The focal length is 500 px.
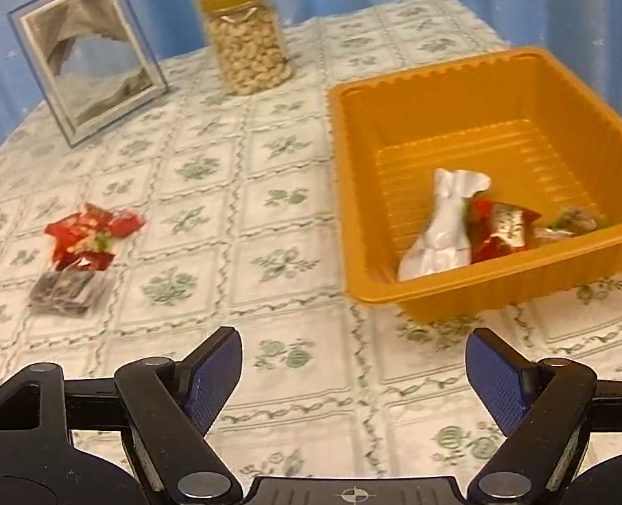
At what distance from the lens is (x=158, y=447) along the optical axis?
0.225ft

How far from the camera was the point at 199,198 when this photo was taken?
1.640 feet

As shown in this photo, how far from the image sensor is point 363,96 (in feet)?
1.50

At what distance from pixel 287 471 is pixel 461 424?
0.327 ft

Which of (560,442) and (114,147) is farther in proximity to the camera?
(114,147)

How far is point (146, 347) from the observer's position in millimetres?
368

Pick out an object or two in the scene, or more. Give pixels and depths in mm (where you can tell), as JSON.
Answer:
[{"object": "white packet", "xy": [445, 231], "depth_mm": 341}, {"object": "tray", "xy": [493, 289]}]

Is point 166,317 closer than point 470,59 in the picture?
Yes

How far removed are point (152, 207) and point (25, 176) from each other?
29.9cm

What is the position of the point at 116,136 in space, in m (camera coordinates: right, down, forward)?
(-0.271, -0.155, 0.665)

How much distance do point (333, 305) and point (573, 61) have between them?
2.953 feet

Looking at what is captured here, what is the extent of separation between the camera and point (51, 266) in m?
0.48

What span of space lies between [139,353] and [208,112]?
0.37 metres

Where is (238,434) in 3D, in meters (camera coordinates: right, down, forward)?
(-0.044, 0.110, 0.296)

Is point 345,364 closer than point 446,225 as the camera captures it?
Yes

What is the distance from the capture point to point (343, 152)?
14.77 inches

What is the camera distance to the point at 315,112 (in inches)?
22.29

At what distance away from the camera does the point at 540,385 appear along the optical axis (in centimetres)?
9.1
